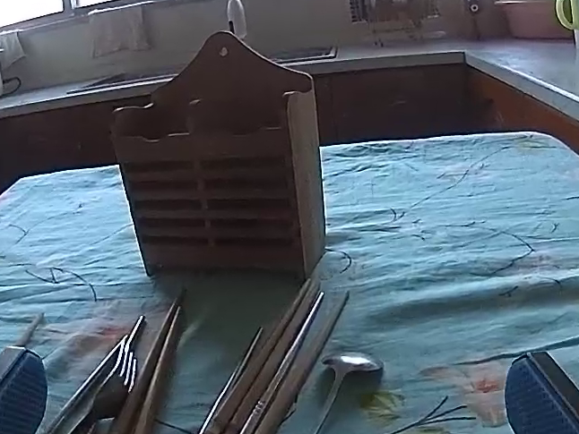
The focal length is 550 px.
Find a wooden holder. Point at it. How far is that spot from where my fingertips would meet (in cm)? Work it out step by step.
Where the fingertips would meet: pixel (276, 345), depth ≈ 12.9 cm
Wooden holder: pixel (221, 168), depth ≈ 39.9 cm
Ahead = object depth − fingertip depth = 39.9 − 12.9 = 27.0 cm
Right of the fingertips ≈ -3.7 cm
Down from the fingertips ≈ -5.4 cm
Total distance = √(ahead² + right² + down²) = √(27.0² + (-3.7)² + (-5.4)²) = 27.8 cm
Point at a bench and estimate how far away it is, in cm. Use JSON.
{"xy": [530, 258], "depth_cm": 38.0}
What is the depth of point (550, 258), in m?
0.38
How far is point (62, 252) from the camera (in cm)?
51.7
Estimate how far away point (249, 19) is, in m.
1.90
